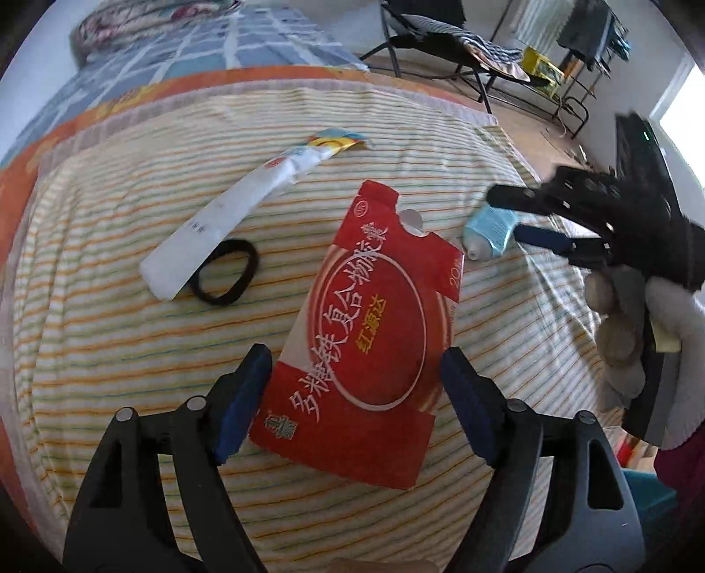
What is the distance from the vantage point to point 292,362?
98 millimetres

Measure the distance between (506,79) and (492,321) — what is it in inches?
39.54

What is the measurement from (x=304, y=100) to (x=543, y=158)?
1.520 metres

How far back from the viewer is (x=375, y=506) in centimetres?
10.0

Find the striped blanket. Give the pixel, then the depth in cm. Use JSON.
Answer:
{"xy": [132, 353], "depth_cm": 10.3}

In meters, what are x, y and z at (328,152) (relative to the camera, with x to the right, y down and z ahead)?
(-0.017, -0.084, 0.168)

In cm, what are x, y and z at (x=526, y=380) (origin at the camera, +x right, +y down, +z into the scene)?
(12.2, 7.2, 15.2)

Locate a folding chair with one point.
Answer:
[441, 44]

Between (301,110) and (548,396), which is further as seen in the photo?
(301,110)

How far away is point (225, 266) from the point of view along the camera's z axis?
0.138m

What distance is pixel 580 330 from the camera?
185 millimetres

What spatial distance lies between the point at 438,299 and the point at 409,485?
8.6 cm

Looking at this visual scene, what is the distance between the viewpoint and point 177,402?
0.101 m

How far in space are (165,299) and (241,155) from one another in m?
0.123

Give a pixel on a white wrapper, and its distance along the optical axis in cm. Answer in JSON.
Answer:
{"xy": [229, 212], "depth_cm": 13.2}

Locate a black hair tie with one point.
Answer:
(227,273)

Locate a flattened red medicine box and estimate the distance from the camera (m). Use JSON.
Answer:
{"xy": [375, 326], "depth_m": 0.111}

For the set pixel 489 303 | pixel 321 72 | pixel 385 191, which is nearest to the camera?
pixel 385 191

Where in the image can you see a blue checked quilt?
(198, 49)

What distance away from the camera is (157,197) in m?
0.145

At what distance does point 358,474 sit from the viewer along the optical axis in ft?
0.277

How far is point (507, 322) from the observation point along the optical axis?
169mm

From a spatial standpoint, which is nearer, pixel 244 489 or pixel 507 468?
pixel 507 468
